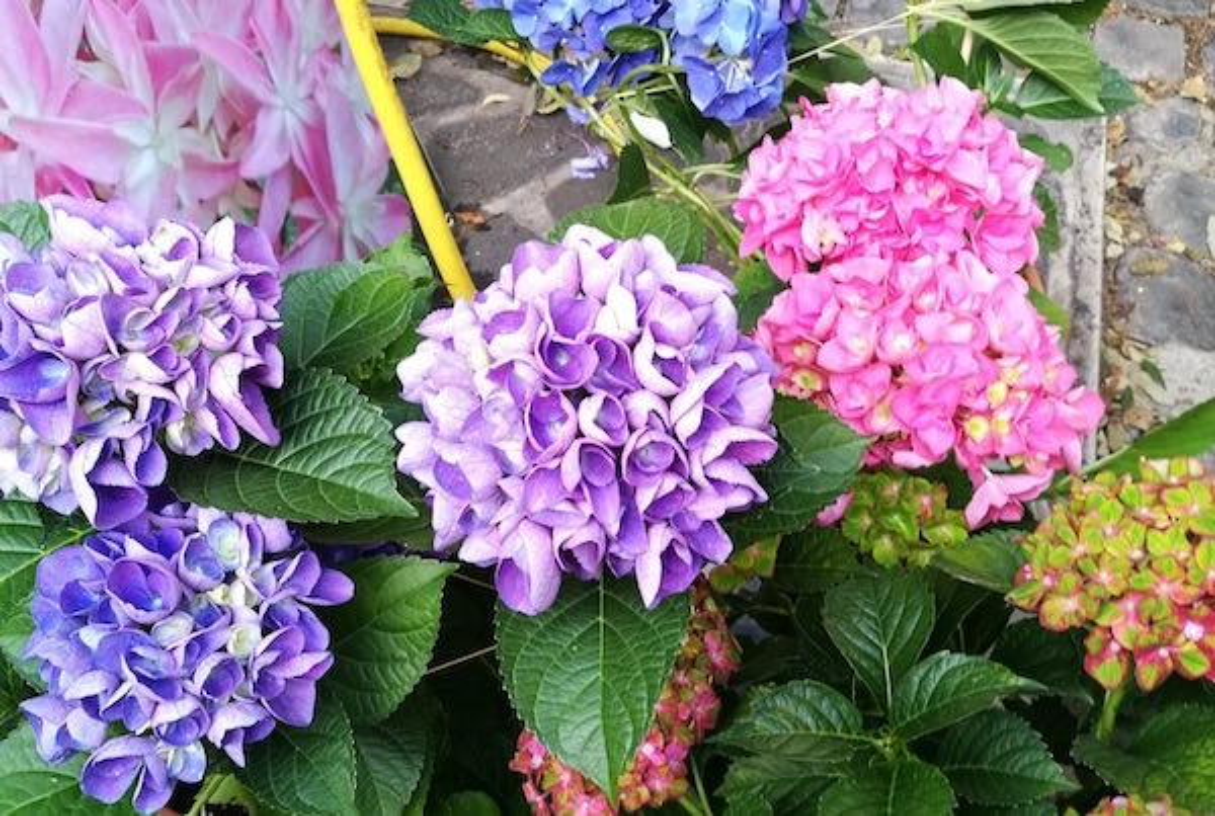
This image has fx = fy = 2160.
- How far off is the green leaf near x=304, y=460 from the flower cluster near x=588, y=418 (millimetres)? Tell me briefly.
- Approximately 134 millimeters.
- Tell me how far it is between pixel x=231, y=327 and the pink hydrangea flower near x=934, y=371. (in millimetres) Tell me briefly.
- I'd say 310 millimeters.
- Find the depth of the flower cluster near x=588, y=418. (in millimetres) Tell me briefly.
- It's about 846 millimeters away.
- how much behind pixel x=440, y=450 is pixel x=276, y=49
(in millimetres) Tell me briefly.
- Roughly 346 millimeters.
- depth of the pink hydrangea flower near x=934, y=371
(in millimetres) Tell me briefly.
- Close to 964 millimeters.
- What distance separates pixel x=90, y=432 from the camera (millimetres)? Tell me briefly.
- I'd say 872 millimeters.
